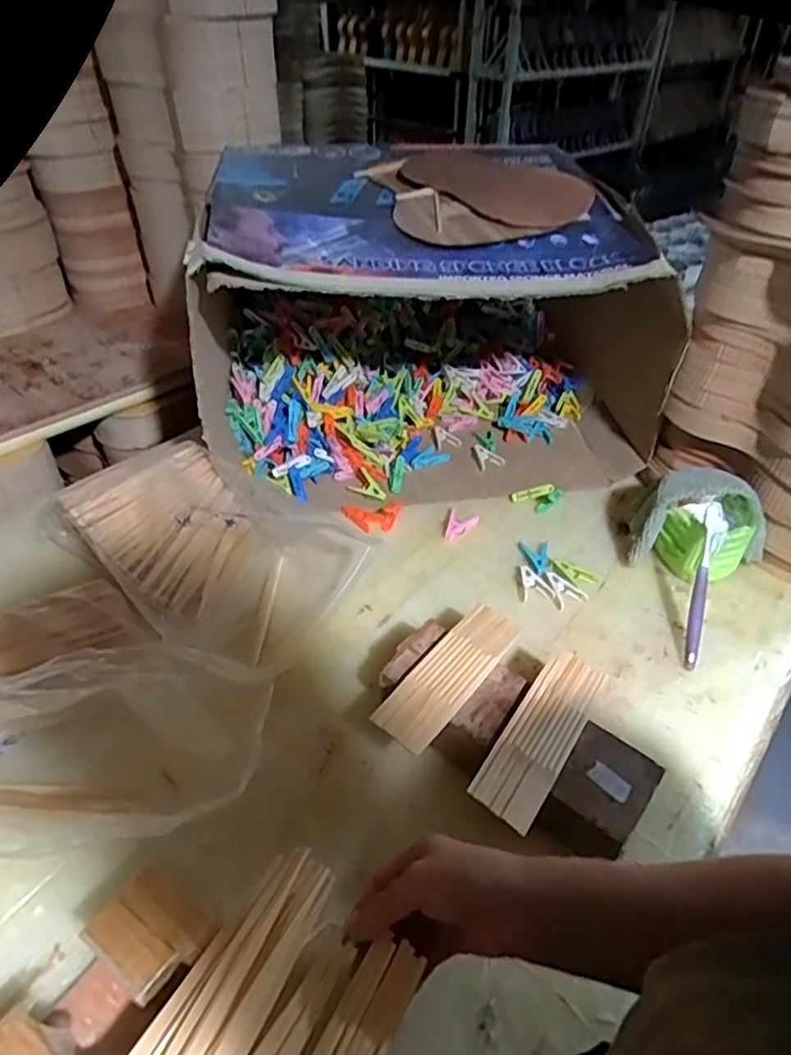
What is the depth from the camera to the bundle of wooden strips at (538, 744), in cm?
54.8
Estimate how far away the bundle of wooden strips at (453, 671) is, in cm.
59.5
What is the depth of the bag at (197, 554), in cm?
77.2
